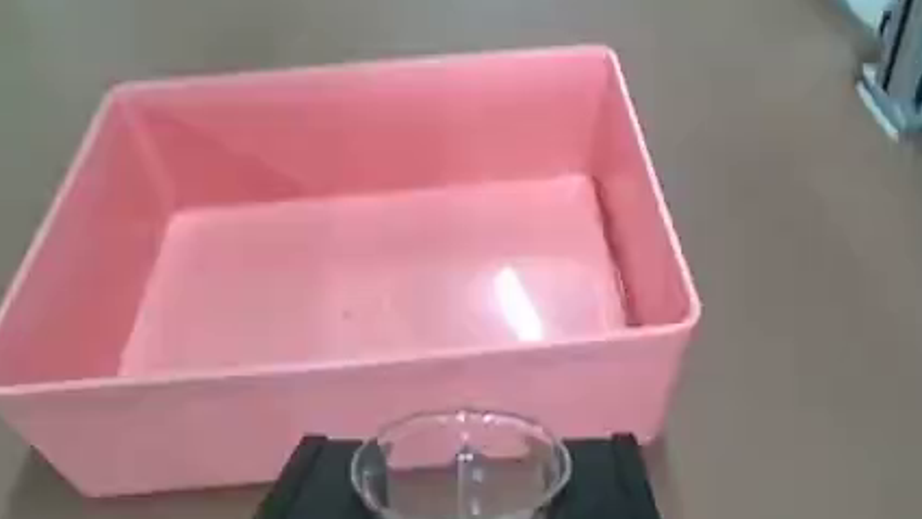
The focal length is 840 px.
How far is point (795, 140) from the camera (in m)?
0.628
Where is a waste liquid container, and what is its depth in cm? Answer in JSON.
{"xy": [354, 257], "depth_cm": 54.8}
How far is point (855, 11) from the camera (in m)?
0.772
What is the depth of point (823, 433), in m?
0.440
